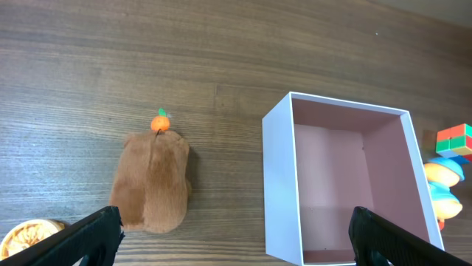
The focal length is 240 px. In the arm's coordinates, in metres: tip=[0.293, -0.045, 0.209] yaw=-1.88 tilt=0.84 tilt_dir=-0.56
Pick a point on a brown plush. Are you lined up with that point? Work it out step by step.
Brown plush: at (151, 185)
Where the gripper would land if lowered vertically: (188, 219)
Offset right in the picture ≈ -0.042 m
Offset up in the picture ≈ 0.029 m
Picture right, in the arm's axes = (cos(yaw), sin(yaw)) = (cos(-1.88), sin(-1.88)) = (-0.304, -0.953)
Picture up, in the arm's axes = (-sin(yaw), cos(yaw)) = (0.953, -0.304)
Move = offset right * picture right + offset up * picture up = -0.042 * (-0.304, -0.953) + 0.029 * (0.953, -0.304) = (0.040, 0.031) m
New position = tip + move = (0.293, -0.045) + (0.040, 0.031) = (0.333, -0.014) m
Distance to move = sqrt(0.040^2 + 0.031^2) = 0.051 m
Lined up (within 0.02 m)? 0.051 >= 0.02, so no
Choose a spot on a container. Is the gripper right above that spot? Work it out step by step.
Container: at (343, 163)
Where the gripper would land if lowered vertically: (188, 219)
Offset right in the picture ≈ 0.242 m
Offset up in the picture ≈ 0.087 m
Picture right, in the arm's axes = (cos(yaw), sin(yaw)) = (cos(-1.88), sin(-1.88)) = (-0.304, -0.953)
Picture up, in the arm's axes = (-sin(yaw), cos(yaw)) = (0.953, -0.304)
Move = offset right * picture right + offset up * picture up = 0.242 * (-0.304, -0.953) + 0.087 * (0.953, -0.304) = (0.009, -0.257) m
New position = tip + move = (0.293, -0.045) + (0.009, -0.257) = (0.302, -0.302) m
Distance to move = sqrt(0.009^2 + (-0.257)^2) = 0.257 m
Lined up (within 0.02 m)? 0.257 >= 0.02, so no
